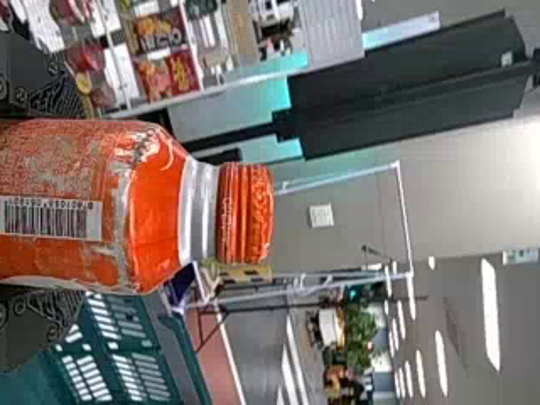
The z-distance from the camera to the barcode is 11.4 cm.
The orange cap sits 12.4 cm from the camera.
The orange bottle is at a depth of 11.2 cm.
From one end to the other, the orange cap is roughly 3.3 cm.
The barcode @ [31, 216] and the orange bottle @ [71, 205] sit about 1.4 cm from each other.
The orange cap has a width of 1.9 cm.
